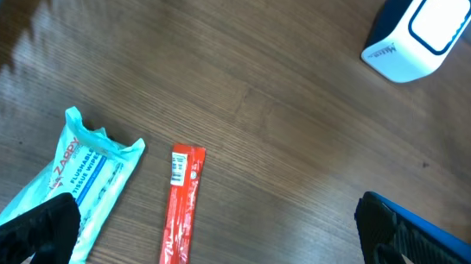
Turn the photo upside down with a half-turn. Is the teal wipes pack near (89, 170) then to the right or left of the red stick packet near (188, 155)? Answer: right
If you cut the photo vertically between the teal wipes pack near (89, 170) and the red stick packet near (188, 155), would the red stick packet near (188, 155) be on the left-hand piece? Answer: no
